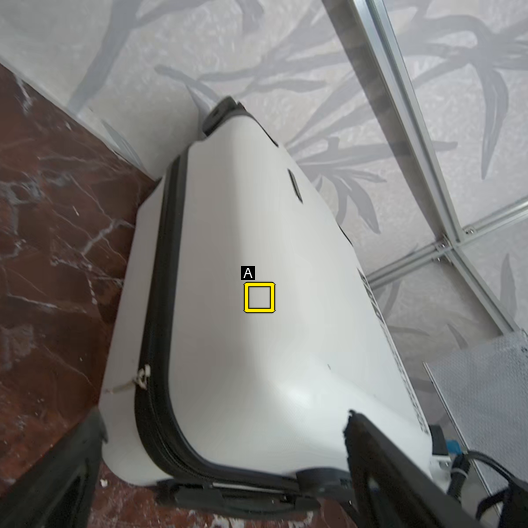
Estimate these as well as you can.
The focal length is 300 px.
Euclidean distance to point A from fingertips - 10.6 cm.
